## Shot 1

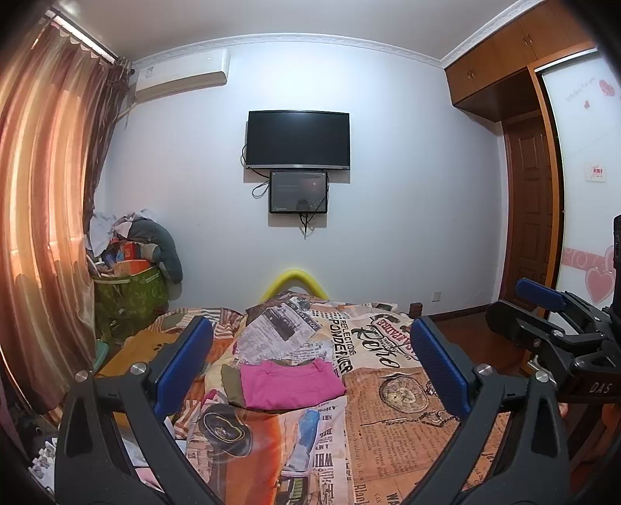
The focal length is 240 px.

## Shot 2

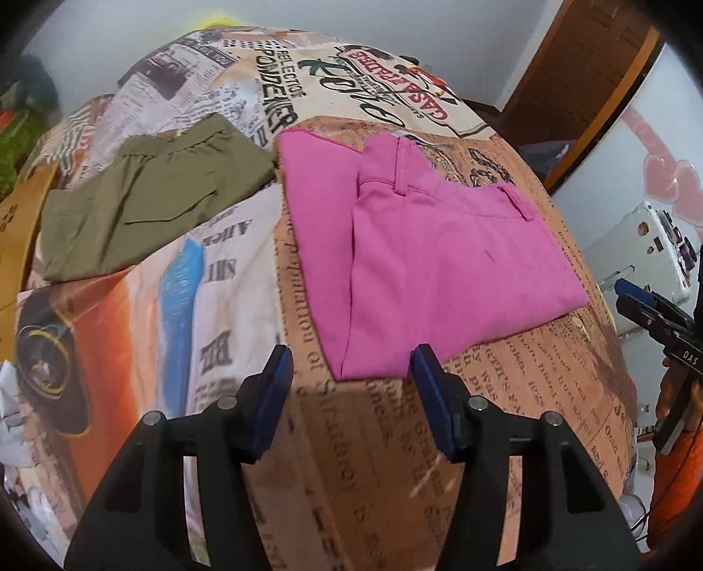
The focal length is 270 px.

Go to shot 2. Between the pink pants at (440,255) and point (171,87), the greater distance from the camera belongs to point (171,87).
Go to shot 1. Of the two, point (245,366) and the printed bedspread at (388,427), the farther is point (245,366).
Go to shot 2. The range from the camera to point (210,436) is 6cm.
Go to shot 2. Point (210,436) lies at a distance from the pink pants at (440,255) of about 14cm.
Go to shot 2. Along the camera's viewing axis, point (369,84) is 37cm out.
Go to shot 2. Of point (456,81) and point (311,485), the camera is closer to point (311,485).
